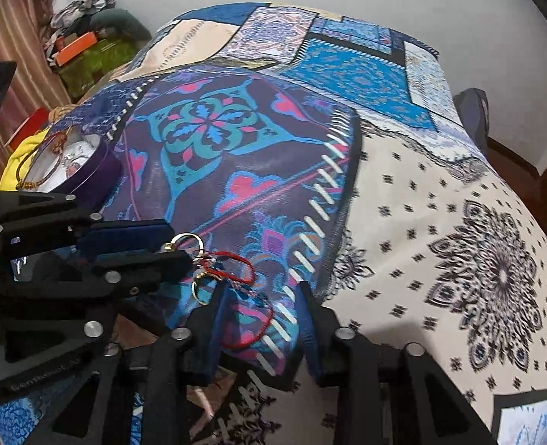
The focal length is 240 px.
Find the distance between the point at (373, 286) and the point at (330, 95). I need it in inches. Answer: 9.4
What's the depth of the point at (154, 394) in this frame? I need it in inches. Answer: 1.8
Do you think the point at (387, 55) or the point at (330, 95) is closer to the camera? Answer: point at (330, 95)
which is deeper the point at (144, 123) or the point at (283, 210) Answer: point at (144, 123)
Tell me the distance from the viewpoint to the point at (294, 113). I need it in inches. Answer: 6.7
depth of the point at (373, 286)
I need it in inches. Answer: 4.4
